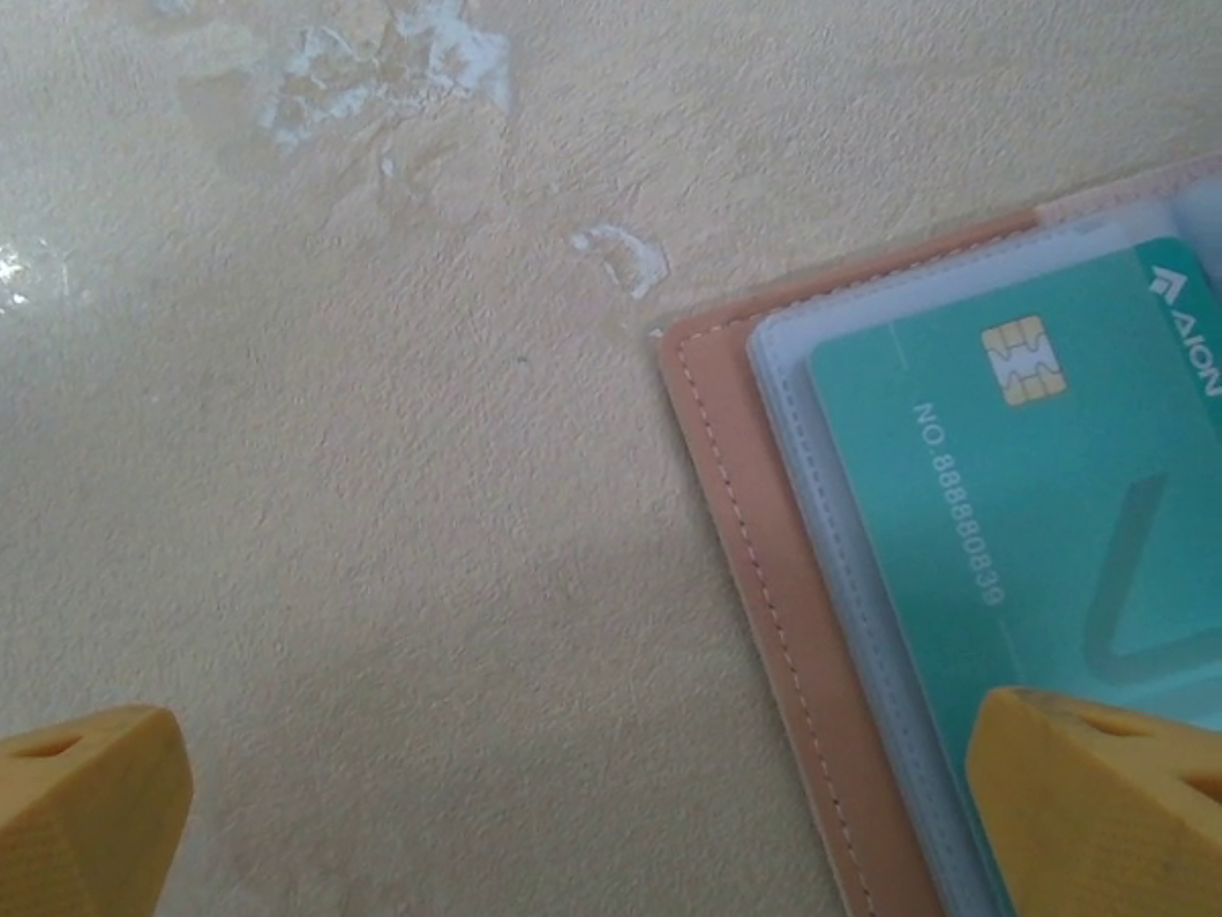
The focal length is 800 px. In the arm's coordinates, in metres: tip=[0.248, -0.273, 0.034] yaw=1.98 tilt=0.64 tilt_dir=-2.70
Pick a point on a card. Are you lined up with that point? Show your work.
Card: pixel (1060, 509)
Where the gripper would land if it went straight down: (573, 708)
Error right in the image ≈ 0.064 m
Error up in the image ≈ 0.027 m
Image right, in the arm's axes = (cos(yaw), sin(yaw)) = (cos(1.98), sin(1.98)) = (-0.398, 0.917)
Image up, in the arm's axes = (-sin(yaw), cos(yaw)) = (-0.917, -0.398)
Move = error right × image right + error up × image up = 0.064 × (-0.398, 0.917) + 0.027 × (-0.917, -0.398) = (-0.050, 0.048) m
Target = tip + move = (0.248, -0.273) + (-0.050, 0.048) = (0.198, -0.225) m
Distance to move = √((-0.050)² + 0.048²) = 0.069 m
Lined up (within 0.02 m)? 0.069 ≥ 0.02, so no
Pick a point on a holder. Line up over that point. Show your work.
Holder: pixel (724, 470)
Where the gripper would land if it went straight down: (573, 708)
Error right in the image ≈ 0.022 m
Error up in the image ≈ 0.033 m
Image right, in the arm's axes = (cos(yaw), sin(yaw)) = (cos(1.98), sin(1.98)) = (-0.398, 0.917)
Image up, in the arm's axes = (-sin(yaw), cos(yaw)) = (-0.917, -0.398)
Move = error right × image right + error up × image up = 0.022 × (-0.398, 0.917) + 0.033 × (-0.917, -0.398) = (-0.039, 0.007) m
Target = tip + move = (0.248, -0.273) + (-0.039, 0.007) = (0.209, -0.266) m
Distance to move = √((-0.039)² + 0.007²) = 0.040 m
Lined up before moving (within 0.02 m)? 0.040 ≥ 0.02, so no
